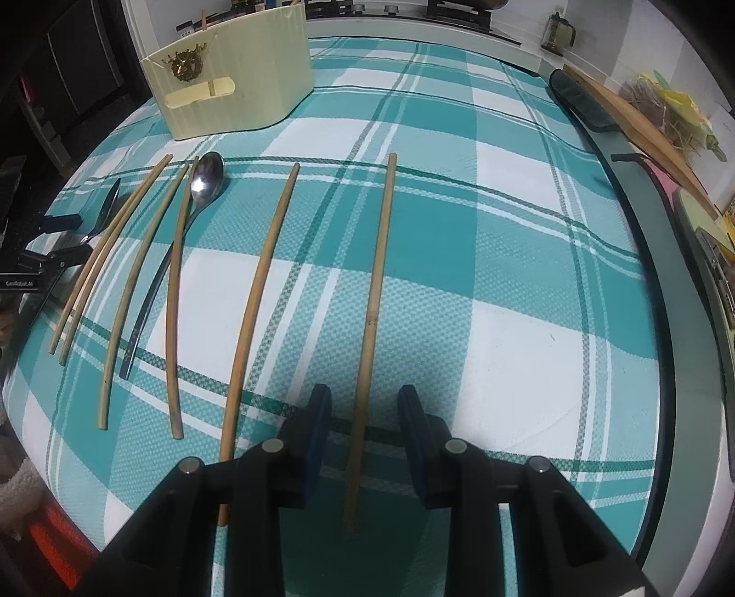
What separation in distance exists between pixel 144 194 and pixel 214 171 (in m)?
0.104

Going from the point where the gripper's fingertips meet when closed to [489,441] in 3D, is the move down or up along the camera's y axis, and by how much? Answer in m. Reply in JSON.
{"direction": "down", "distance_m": 0.022}

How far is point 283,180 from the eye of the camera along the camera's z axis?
18.4cm

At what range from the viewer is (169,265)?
6.21 inches

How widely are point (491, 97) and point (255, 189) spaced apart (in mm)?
327

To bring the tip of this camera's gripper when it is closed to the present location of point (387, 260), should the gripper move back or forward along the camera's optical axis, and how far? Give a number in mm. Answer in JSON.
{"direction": "forward", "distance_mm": 24}

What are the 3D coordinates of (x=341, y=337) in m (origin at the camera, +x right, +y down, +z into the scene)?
(-0.011, 0.010, 0.137)

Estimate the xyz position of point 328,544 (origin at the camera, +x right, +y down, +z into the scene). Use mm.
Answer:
(-15, 103, 97)

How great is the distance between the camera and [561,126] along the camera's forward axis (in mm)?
247

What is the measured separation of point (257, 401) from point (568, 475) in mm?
166

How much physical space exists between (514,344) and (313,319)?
106 mm

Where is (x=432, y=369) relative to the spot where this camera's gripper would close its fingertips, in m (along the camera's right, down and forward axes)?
(0.032, -0.012, 0.001)

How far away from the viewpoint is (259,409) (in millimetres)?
123

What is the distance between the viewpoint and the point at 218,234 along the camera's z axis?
0.166m

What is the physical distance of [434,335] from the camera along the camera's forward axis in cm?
13.7

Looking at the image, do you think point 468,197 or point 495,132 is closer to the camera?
point 468,197

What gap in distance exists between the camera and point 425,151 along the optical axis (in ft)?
0.643

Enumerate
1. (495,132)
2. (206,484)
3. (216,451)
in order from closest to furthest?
(206,484) < (216,451) < (495,132)

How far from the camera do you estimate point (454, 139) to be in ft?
0.674

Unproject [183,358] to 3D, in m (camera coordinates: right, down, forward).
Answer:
(-0.099, 0.022, 0.133)

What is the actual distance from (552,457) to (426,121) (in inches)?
11.15

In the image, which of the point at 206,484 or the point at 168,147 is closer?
the point at 206,484

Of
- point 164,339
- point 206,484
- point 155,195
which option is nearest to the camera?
point 206,484

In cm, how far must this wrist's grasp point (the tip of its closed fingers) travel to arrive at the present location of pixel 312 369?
2.8

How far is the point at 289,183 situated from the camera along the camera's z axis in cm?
18.3

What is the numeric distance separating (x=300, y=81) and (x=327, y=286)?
10.01 inches

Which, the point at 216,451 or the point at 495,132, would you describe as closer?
the point at 216,451
